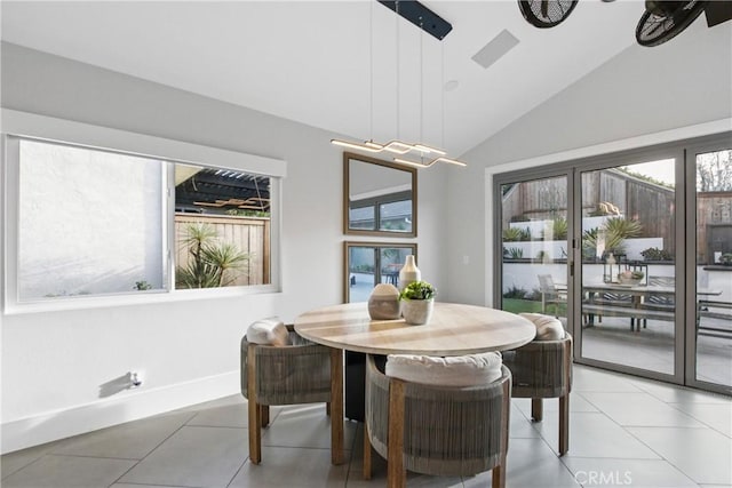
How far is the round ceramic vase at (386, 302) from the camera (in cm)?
228.7
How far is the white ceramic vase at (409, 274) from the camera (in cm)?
244.3
